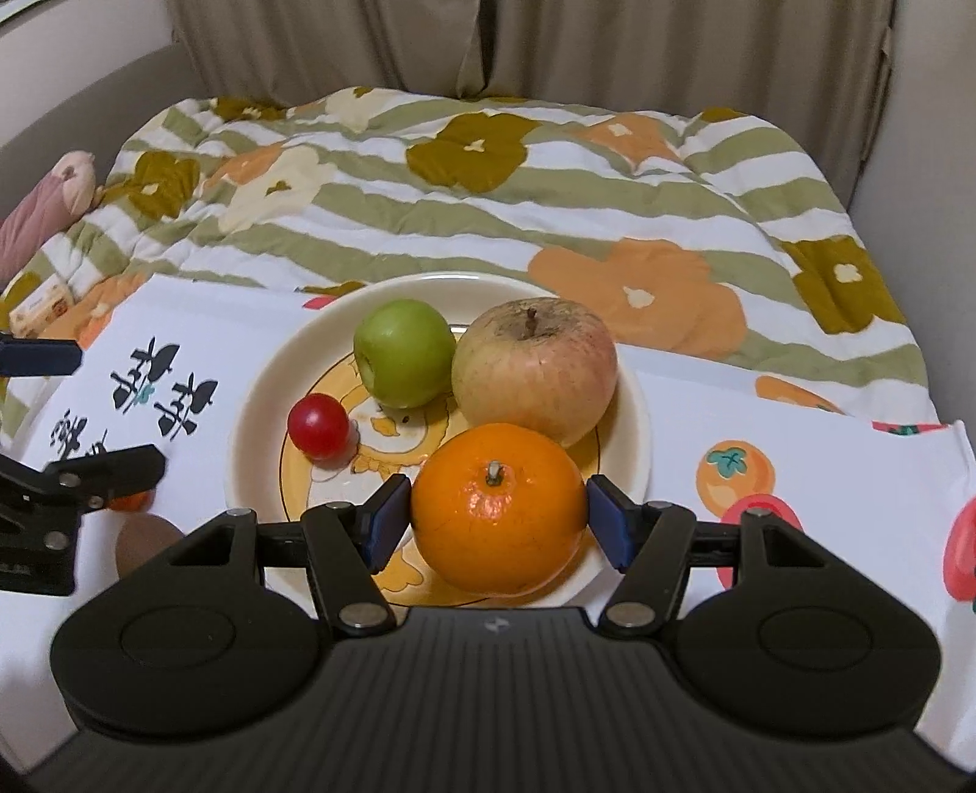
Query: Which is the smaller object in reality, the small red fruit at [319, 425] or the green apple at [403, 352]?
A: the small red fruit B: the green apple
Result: A
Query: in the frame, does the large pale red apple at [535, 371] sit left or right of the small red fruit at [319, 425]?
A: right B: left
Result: A
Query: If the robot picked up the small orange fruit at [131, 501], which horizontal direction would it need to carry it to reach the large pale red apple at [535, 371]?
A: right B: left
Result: A
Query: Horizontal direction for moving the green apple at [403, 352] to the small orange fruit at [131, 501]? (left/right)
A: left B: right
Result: A
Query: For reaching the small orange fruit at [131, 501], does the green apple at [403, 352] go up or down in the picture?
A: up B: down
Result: B
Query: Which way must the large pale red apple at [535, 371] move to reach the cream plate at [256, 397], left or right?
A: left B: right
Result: A
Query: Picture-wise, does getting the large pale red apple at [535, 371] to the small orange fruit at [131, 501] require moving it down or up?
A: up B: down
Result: B
